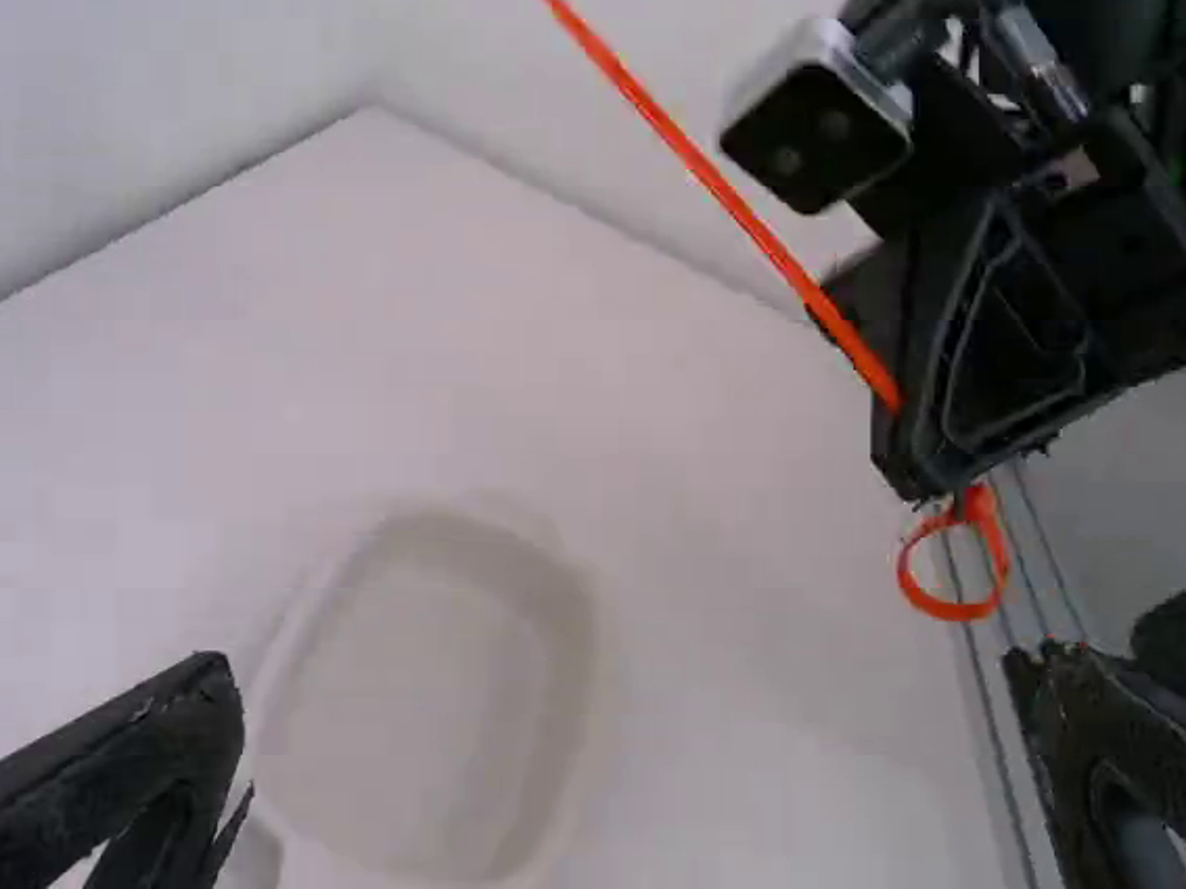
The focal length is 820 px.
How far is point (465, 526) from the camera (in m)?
0.45
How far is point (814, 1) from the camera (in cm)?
78.2
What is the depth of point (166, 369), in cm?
48.5
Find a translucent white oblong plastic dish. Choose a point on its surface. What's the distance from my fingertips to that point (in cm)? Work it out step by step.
Where the fingertips would meet: pixel (641, 691), depth ≈ 9.5 cm
Translucent white oblong plastic dish: pixel (425, 712), depth ≈ 39.1 cm
Forward = object depth - fingertip depth = 39.1 - 9.5 = 29.6 cm
Right of the fingertips ≈ -10.2 cm
Down from the fingertips ≈ 11.8 cm
Distance = sqrt(forward^2 + right^2 + down^2) = sqrt(29.6^2 + (-10.2)^2 + 11.8^2) = 33.5 cm
